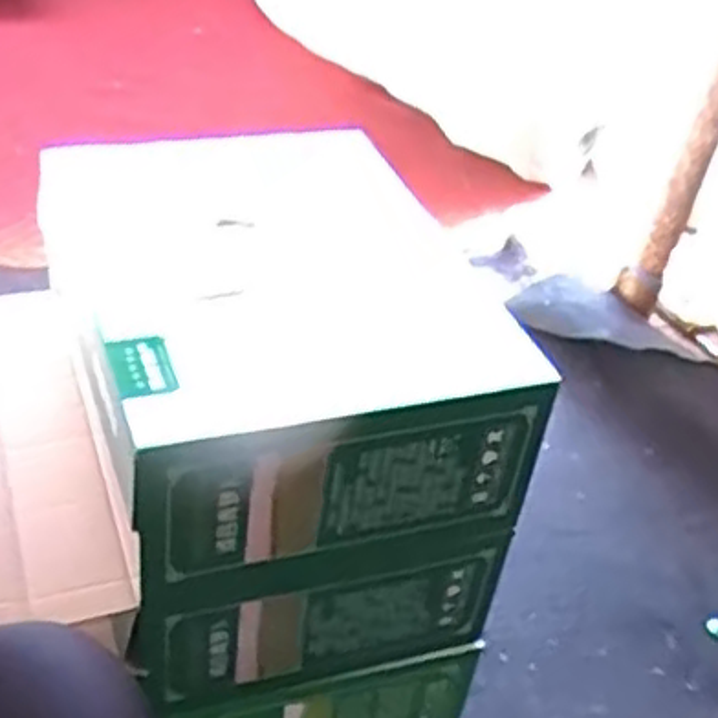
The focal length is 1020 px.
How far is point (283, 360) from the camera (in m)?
0.698
